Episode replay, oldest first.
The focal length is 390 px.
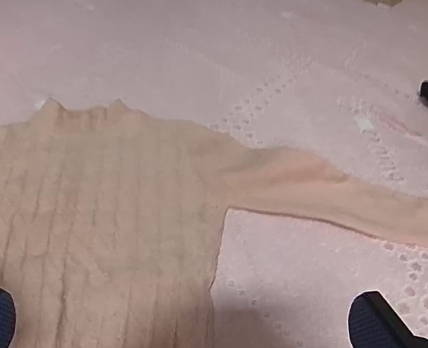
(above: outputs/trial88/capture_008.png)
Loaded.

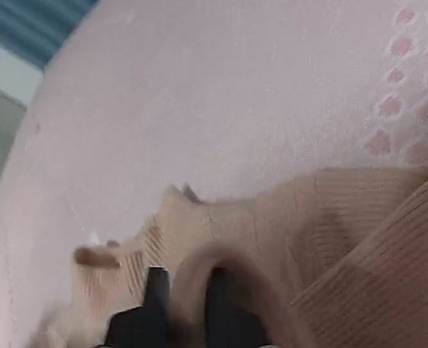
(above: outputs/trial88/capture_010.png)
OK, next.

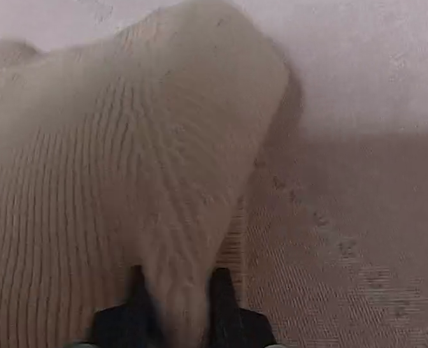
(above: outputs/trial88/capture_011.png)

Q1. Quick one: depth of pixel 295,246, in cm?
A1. 15.6

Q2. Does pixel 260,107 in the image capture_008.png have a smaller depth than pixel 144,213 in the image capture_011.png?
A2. no

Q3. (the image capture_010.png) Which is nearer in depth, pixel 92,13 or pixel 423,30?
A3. pixel 423,30

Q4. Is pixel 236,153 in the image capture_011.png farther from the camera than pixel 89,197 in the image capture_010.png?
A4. no

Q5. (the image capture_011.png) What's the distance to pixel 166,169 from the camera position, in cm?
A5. 13.5

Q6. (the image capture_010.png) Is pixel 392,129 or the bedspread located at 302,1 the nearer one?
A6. pixel 392,129

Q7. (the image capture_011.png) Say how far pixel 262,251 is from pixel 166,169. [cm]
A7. 5.5

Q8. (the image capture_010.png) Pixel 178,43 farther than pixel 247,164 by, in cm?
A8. 20.5

